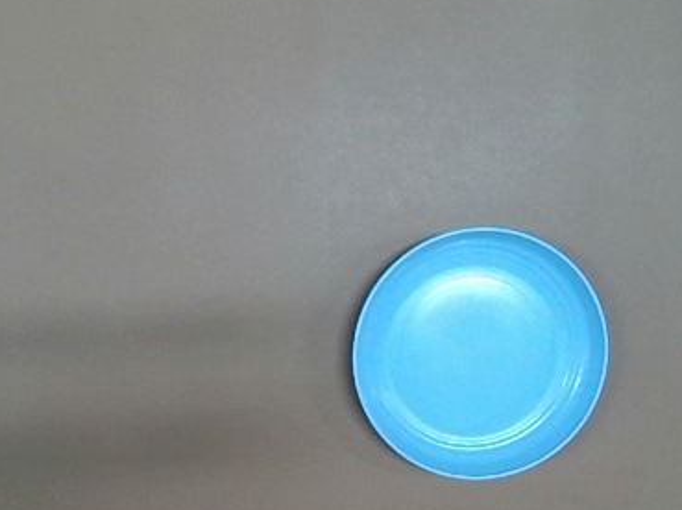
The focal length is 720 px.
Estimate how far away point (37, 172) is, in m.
0.55
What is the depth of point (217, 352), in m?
0.57
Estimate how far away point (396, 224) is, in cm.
55.8
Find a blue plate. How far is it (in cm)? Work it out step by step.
Location: (479, 352)
Opposite edges: (352, 353), (608, 353)
Size in pixels = 608 - 352 = 256 px
True size: about 19.7 cm
Distance from the camera = focal length * true size / size in pixels = 720 * 19.7 / 256 = 55.4 cm
